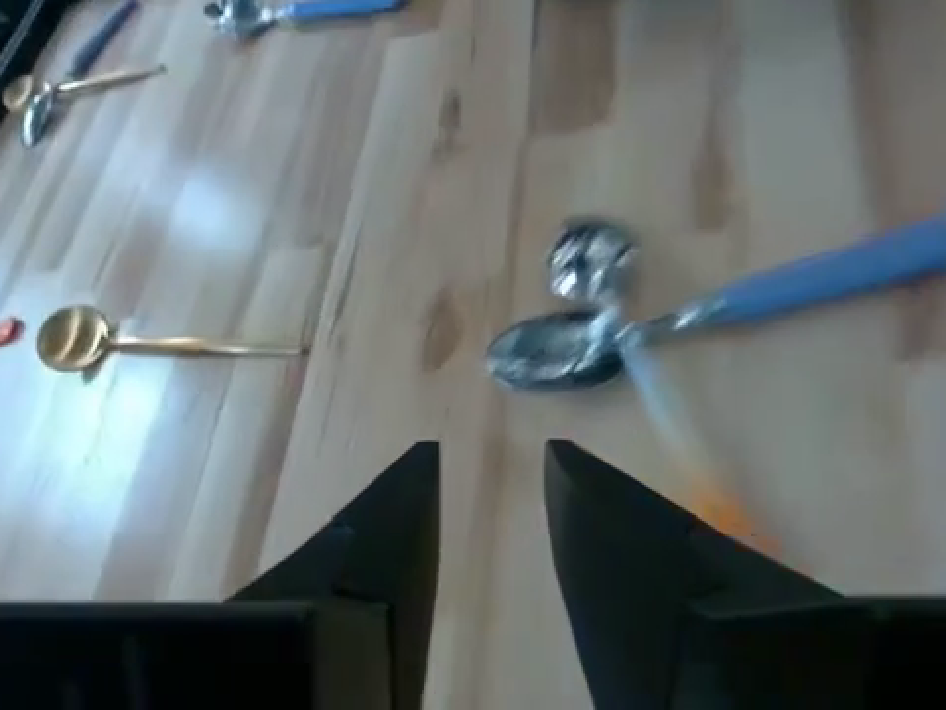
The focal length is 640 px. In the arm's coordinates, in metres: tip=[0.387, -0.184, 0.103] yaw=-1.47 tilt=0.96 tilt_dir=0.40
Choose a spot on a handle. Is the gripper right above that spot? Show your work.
Handle: at (929, 247)
Going straight down, the gripper lands at: (615, 594)
Gap right in the image ~ 0.111 m
Gap up in the image ~ 0.090 m
Image right, in the arm's axes = (cos(yaw), sin(yaw)) = (cos(-1.47), sin(-1.47)) = (0.101, -0.995)
Image up, in the arm's axes = (-sin(yaw), cos(yaw)) = (0.995, 0.101)
Move = gap right * image right + gap up * image up = 0.111 * (0.101, -0.995) + 0.090 * (0.995, 0.101) = (0.101, -0.101) m
New position = tip + move = (0.387, -0.184) + (0.101, -0.101) = (0.488, -0.285) m
Length of the move = sqrt(0.101**2 + (-0.101)**2) = 0.143 m
Lined up (within 0.02 m)? 0.143 >= 0.02, so no
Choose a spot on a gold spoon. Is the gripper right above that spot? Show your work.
Gold spoon: at (77, 338)
Going straight down, the gripper lands at: (615, 594)
Gap right in the image ~ -0.270 m
Gap up in the image ~ 0.155 m
Image right, in the arm's axes = (cos(yaw), sin(yaw)) = (cos(-1.47), sin(-1.47)) = (0.101, -0.995)
Image up, in the arm's axes = (-sin(yaw), cos(yaw)) = (0.995, 0.101)
Move = gap right * image right + gap up * image up = -0.270 * (0.101, -0.995) + 0.155 * (0.995, 0.101) = (0.127, 0.284) m
New position = tip + move = (0.387, -0.184) + (0.127, 0.284) = (0.514, 0.100) m
Length of the move = sqrt(0.127**2 + 0.284**2) = 0.311 m
Lined up (within 0.02 m)? 0.311 >= 0.02, so no
